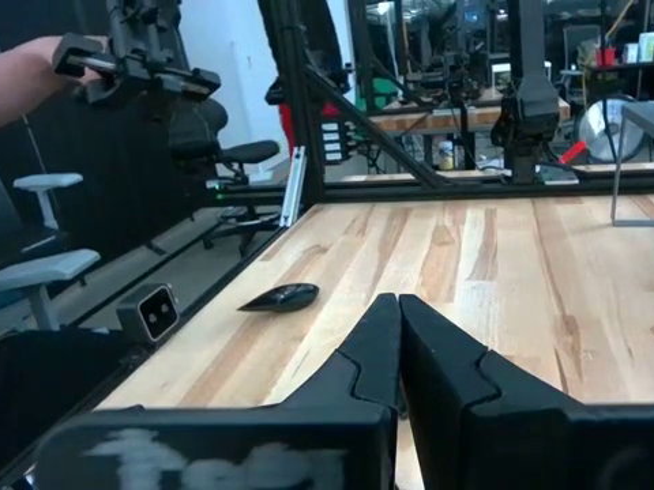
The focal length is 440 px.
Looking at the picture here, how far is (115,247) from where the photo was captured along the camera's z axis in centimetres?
282.9

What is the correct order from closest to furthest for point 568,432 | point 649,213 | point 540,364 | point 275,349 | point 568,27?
point 568,432 < point 540,364 < point 275,349 < point 649,213 < point 568,27

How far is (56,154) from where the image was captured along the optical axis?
252.1cm

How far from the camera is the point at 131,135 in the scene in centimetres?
286.3

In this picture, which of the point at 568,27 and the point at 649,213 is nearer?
the point at 649,213

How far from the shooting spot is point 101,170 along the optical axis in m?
2.72

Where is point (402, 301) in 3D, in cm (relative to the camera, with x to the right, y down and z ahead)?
(1.7, 1.3, 10.0)

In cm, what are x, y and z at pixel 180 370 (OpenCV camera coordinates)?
(-13.0, 11.3, 40.7)

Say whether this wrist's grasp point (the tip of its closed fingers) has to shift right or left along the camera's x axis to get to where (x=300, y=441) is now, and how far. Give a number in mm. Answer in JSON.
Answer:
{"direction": "left", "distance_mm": 22}

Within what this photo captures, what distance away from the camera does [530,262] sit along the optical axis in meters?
0.49

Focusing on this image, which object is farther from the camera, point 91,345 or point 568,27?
point 568,27

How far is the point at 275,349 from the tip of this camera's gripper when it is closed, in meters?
0.32

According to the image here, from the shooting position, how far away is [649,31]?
3027mm

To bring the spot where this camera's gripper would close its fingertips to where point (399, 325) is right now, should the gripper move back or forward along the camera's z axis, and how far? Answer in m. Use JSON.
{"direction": "back", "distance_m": 0.023}

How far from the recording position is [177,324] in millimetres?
481

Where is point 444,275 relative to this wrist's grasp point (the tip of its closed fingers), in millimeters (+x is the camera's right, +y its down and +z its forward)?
(114, 16, 386)

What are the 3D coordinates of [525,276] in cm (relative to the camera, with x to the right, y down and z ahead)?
(21.4, 3.5, 46.0)

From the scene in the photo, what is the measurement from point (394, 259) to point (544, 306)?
201 millimetres

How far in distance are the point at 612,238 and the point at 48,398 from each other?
0.62 m

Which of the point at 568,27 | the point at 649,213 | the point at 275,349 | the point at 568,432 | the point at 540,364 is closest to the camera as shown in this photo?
the point at 568,432

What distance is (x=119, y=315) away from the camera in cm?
42.9

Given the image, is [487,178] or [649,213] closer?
[649,213]

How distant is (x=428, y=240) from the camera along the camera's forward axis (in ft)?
1.96

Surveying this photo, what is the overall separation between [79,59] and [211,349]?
0.32 m

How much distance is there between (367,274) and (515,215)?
257 millimetres

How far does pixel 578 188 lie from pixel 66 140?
267.7 cm

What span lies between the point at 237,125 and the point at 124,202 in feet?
3.87
